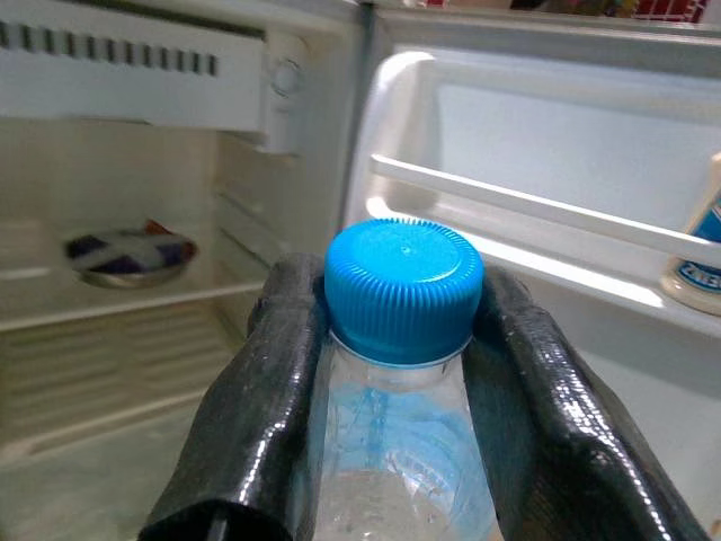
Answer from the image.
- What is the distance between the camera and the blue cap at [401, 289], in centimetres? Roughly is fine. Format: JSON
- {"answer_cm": 8}
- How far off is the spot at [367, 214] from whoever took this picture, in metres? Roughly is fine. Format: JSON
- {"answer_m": 0.39}
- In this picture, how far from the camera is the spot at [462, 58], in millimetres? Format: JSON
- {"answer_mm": 389}
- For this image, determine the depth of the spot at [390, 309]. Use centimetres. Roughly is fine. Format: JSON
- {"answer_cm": 8}
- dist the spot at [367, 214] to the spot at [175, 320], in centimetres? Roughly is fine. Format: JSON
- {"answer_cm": 51}
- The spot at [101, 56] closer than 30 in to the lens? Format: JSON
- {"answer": true}
